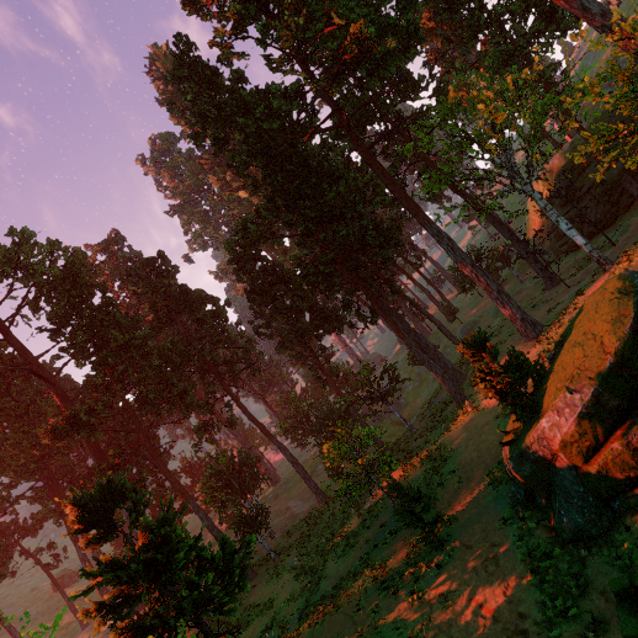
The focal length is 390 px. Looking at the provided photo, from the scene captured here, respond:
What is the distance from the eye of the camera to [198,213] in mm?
70539

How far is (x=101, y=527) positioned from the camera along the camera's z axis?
15635 mm

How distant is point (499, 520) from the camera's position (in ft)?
50.2

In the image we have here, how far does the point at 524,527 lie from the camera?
1390 centimetres

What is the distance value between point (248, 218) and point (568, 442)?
28.5 metres

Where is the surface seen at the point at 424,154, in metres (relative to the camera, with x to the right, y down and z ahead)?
(9.43, -14.62, 34.37)

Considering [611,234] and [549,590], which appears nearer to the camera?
[549,590]

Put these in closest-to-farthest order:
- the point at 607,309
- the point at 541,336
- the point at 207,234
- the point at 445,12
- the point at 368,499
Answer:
the point at 607,309 → the point at 541,336 → the point at 368,499 → the point at 445,12 → the point at 207,234

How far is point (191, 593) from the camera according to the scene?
14.2 m

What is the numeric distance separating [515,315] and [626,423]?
16.3 meters

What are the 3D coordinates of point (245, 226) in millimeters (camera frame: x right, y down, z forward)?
(-6397, -8238, 35380)

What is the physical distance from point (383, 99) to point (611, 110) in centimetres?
2176

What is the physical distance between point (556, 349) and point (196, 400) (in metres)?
28.6

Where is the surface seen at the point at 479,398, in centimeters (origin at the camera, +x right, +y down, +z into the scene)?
(1091, 538, 2603)

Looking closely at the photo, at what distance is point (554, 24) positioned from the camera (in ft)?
95.0

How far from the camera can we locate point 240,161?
29997 millimetres

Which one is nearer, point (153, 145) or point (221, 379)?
point (221, 379)

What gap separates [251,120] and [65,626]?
70.2m

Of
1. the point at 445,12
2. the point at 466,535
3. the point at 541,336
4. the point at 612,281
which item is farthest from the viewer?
the point at 445,12

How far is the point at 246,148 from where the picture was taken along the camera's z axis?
3206cm

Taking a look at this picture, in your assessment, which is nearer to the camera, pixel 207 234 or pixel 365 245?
pixel 365 245

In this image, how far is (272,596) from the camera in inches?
981

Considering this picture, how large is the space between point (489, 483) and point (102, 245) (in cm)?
5861
